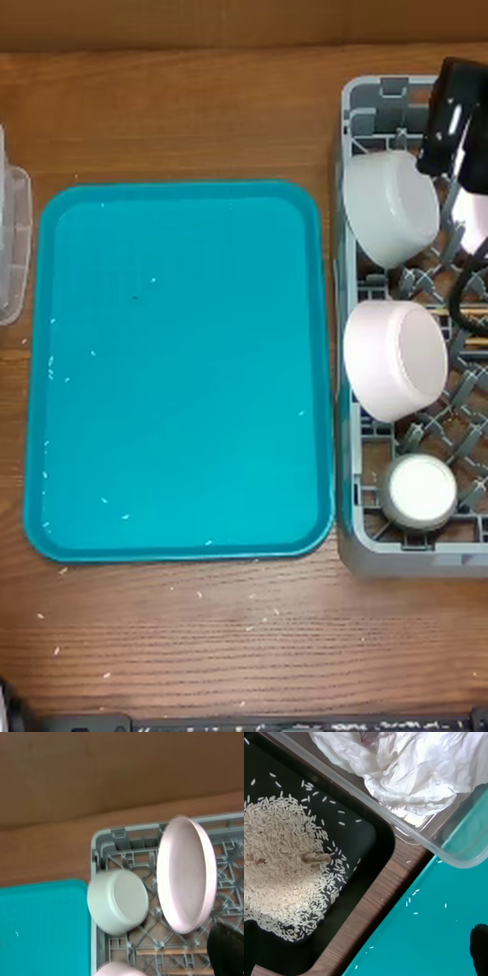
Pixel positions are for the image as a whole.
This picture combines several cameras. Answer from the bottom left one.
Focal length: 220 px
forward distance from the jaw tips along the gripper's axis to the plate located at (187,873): 24cm
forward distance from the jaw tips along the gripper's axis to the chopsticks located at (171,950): 22cm
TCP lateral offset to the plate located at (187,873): right by 14cm
